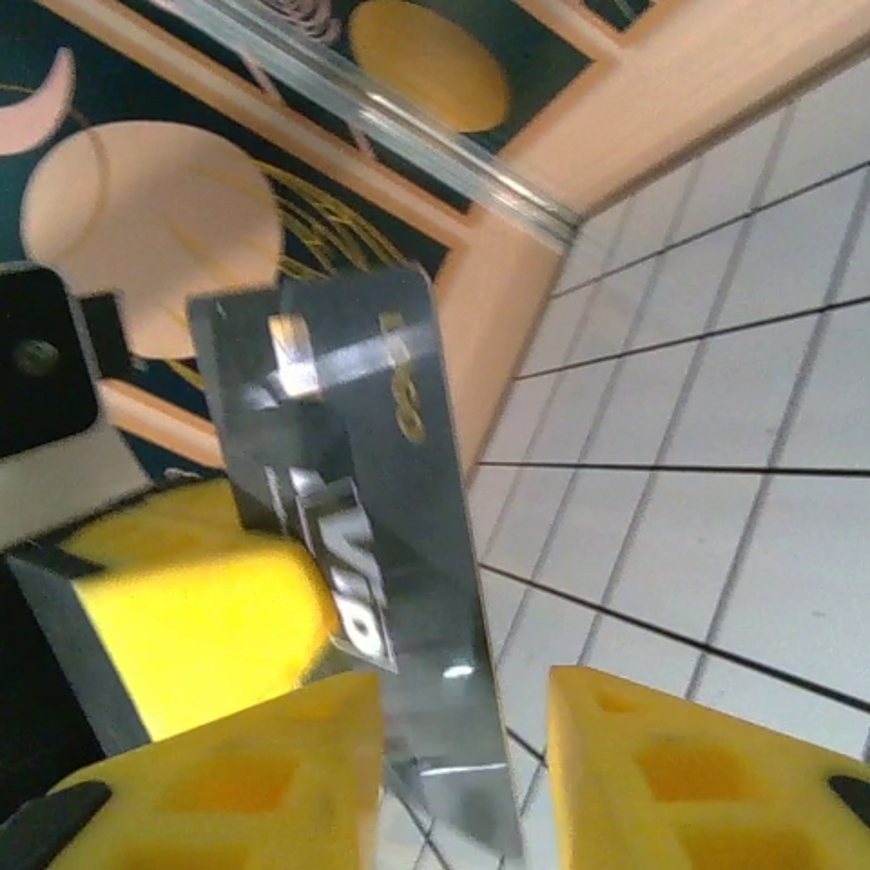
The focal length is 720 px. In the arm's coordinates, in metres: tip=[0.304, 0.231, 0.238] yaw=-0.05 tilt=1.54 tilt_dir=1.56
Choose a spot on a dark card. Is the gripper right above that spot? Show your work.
Dark card: at (354, 454)
Going straight down, the gripper lands: right of the picture
Offset right in the picture ~ 0.014 m (as if seen from straight overhead; perspective puts the point's pixel left of the landing spot)
Offset up in the picture ~ 0.020 m
Picture right, in the arm's axes = (cos(yaw), sin(yaw)) = (cos(-0.05), sin(-0.05)) = (0.999, -0.050)
Picture up, in the arm's axes = (-sin(yaw), cos(yaw)) = (0.050, 0.999)
Move = offset right * picture right + offset up * picture up = 0.014 * (0.999, -0.050) + 0.020 * (0.050, 0.999) = (0.015, 0.019) m
New position = tip + move = (0.304, 0.231) + (0.015, 0.019) = (0.319, 0.250) m
Length of the move = sqrt(0.015**2 + 0.019**2) = 0.024 m
Lined up (within 0.02 m)? 0.024 >= 0.02, so no
